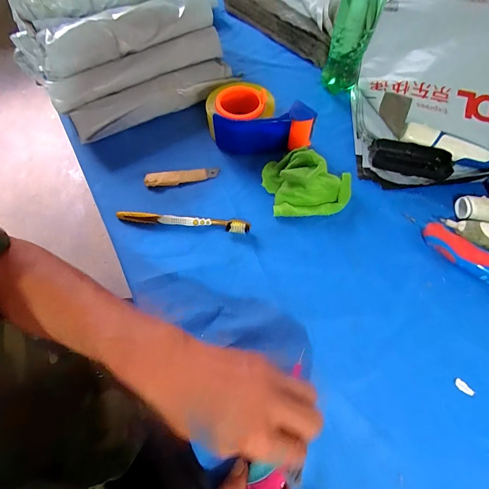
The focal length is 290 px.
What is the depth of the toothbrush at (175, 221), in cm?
39.8
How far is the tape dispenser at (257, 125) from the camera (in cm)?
45.2
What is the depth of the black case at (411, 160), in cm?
43.6
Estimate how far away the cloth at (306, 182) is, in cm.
40.8
